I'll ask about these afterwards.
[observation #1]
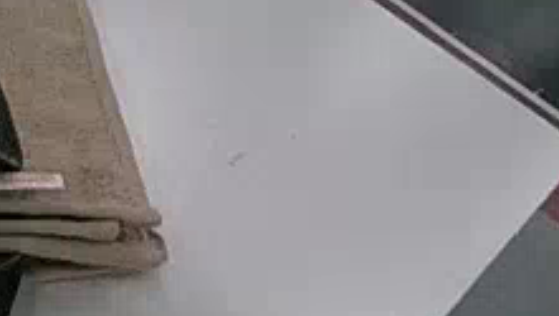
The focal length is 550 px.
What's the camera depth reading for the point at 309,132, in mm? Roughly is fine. 369 mm
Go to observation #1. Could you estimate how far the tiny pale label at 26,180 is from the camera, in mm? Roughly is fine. 211 mm
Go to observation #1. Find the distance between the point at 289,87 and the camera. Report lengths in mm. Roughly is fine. 401 mm
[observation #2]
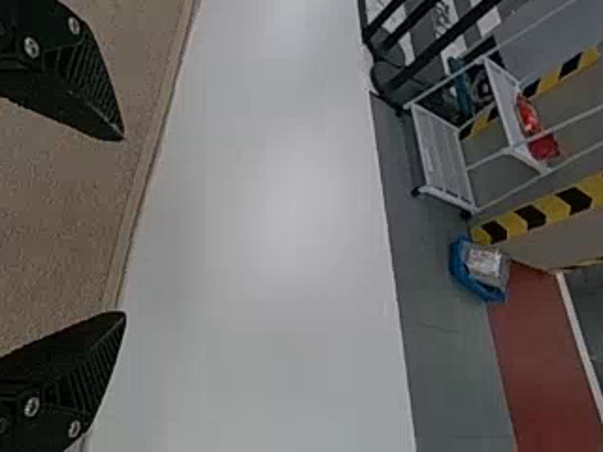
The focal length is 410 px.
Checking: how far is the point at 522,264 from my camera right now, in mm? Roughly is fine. 2488 mm
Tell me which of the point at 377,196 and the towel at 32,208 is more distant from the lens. The point at 377,196
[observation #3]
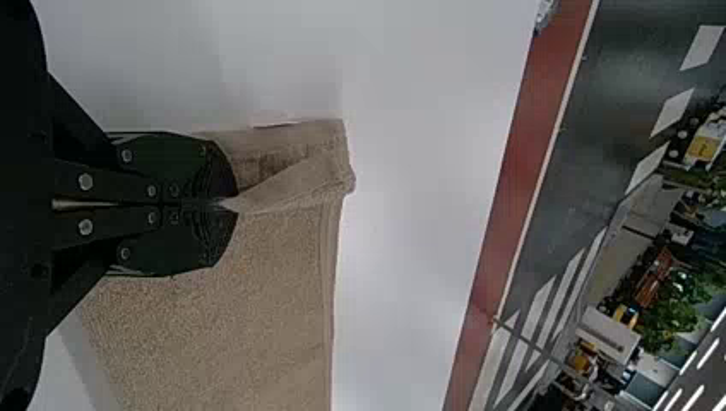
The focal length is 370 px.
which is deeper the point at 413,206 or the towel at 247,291 The point at 413,206
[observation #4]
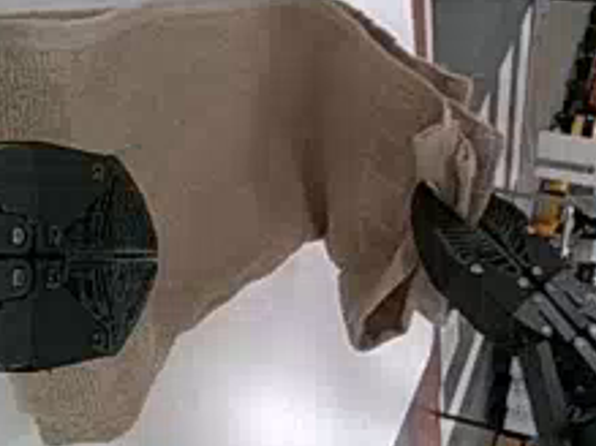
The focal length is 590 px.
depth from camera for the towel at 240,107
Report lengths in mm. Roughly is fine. 321 mm
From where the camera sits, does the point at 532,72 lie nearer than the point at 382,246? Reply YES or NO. NO
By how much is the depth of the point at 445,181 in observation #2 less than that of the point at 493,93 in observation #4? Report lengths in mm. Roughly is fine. 2813 mm
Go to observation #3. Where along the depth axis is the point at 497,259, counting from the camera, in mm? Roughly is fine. 3065 mm
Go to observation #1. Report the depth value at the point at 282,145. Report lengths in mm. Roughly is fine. 346 mm
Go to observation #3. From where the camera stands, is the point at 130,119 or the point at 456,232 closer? The point at 130,119
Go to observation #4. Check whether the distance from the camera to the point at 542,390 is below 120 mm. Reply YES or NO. NO
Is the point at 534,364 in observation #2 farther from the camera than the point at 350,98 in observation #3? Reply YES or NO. YES
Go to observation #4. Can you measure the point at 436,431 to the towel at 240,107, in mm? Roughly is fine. 5784 mm
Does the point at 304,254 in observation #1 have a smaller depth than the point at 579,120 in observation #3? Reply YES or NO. YES
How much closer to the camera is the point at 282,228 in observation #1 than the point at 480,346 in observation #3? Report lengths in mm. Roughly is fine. 3387 mm
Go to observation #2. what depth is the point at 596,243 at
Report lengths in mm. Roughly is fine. 2223 mm
